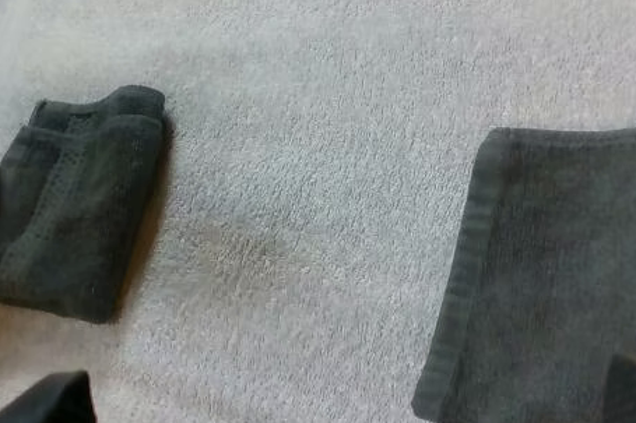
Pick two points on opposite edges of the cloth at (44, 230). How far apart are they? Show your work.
Actual span: about 14.7 cm
Opposite edges: (23, 306), (79, 106)
Span in the image = sqrt((79 - 23)^2 + (306 - 106)^2) = 208 px
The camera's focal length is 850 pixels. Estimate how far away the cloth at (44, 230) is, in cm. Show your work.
Depth = focal length * actual span / span in the image = 850 * 14.7 / 208 = 60.1 cm
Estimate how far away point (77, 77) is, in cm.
65.6
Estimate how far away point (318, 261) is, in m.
0.48
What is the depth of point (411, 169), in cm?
47.4
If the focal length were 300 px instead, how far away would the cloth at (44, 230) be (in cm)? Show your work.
Depth = focal length * actual span / span in the image = 300 * 14.7 / 208 = 21.2 cm
